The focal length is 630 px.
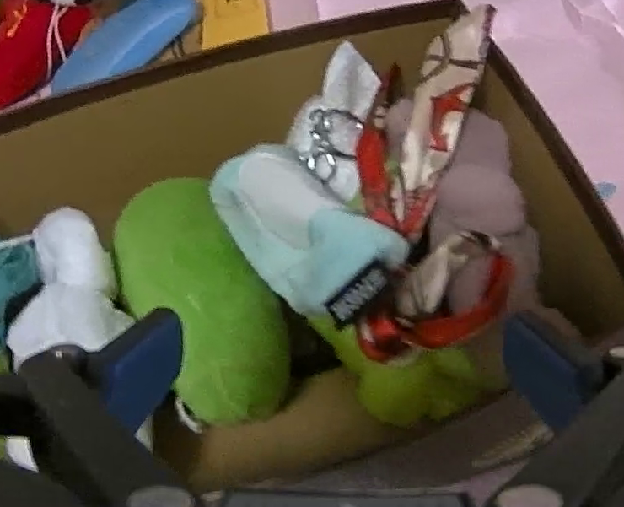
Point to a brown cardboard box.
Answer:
[572, 187]

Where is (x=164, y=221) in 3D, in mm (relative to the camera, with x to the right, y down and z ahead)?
(-70, -14, 292)

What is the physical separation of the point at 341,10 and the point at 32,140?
287 mm

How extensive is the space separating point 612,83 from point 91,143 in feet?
1.131

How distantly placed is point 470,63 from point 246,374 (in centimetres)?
17.0

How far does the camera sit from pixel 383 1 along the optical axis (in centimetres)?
49.4

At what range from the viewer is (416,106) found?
0.273m

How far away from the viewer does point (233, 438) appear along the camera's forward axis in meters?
0.279

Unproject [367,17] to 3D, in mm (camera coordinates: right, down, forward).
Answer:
(28, -119, 301)

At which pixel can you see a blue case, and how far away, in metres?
(126, 36), 0.463 metres

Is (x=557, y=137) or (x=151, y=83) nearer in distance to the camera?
(x=557, y=137)

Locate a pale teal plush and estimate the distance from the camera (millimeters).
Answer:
[303,230], 239 millimeters

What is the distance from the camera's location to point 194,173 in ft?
1.137

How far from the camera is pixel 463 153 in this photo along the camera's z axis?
0.269m

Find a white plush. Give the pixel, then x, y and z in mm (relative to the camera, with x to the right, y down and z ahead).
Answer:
(67, 272), at (-114, 11, 278)

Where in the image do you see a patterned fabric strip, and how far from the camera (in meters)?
(446, 95), 0.270 meters

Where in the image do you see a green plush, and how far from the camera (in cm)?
[193, 272], 27.9 cm

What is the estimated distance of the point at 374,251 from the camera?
22.1 cm

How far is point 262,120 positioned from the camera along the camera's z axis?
330mm

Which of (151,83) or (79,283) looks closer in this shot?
(79,283)

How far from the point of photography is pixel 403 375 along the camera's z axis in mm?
248

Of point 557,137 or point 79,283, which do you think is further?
point 79,283

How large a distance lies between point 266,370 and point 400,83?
0.538 ft
